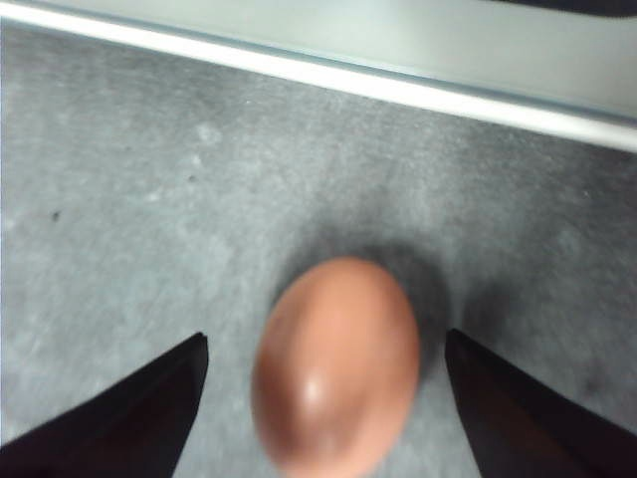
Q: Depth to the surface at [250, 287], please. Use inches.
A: 6.0 inches
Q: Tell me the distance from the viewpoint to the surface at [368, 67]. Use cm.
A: 11.4 centimeters
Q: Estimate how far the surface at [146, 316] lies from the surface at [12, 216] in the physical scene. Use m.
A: 0.073 meters
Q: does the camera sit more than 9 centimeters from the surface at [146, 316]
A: yep
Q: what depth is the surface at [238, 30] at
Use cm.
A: 11.9 centimeters
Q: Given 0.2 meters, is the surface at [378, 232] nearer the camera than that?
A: yep
